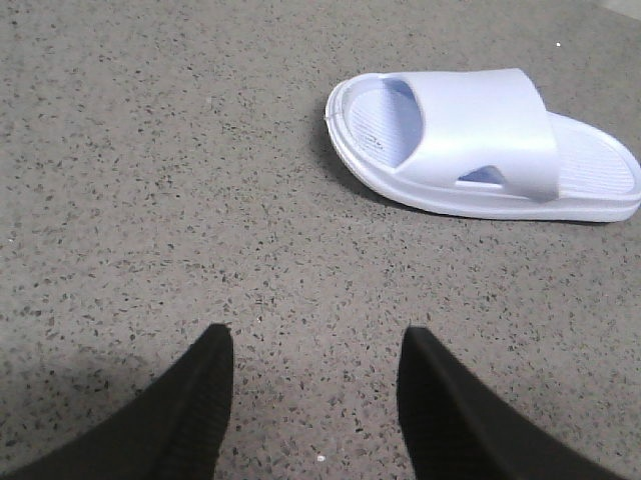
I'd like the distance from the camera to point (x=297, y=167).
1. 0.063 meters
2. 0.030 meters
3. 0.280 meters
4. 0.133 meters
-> 3.
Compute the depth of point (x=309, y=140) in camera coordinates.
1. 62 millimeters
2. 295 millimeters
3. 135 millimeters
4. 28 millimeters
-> 2.
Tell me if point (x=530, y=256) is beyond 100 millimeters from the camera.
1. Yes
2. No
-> 1.
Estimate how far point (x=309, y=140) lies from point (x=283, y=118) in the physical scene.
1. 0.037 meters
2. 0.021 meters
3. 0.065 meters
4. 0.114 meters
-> 2.
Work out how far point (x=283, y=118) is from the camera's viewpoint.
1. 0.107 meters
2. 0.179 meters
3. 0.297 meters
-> 3.
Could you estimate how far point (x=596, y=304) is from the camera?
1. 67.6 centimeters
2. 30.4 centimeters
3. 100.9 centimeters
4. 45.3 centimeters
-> 2.
